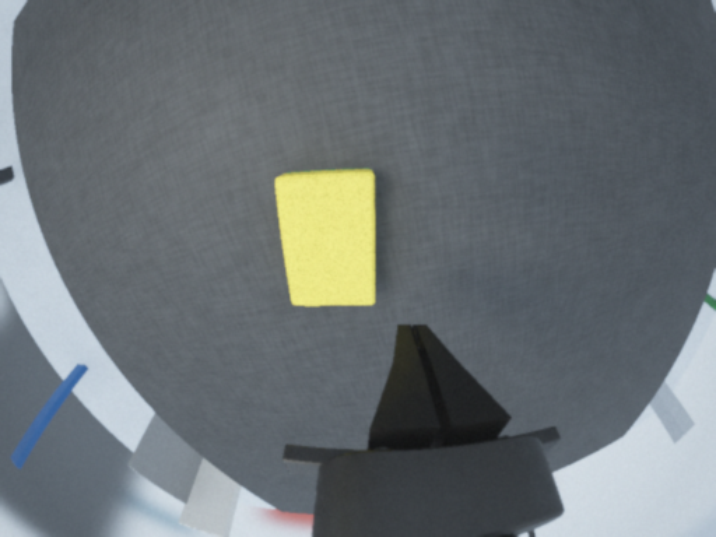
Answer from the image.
How far is the sponge located at (329,235) from me, looking through this camera?
a. 16 inches b. 7 inches
=> b.
Which lies at a shorter distance from the camera: pixel (195,127) or pixel (334,421)?
a. pixel (334,421) b. pixel (195,127)
=> b.
Tell me which of pixel (195,169) and pixel (179,311) is more distant from the lens.
a. pixel (179,311) b. pixel (195,169)
=> a.
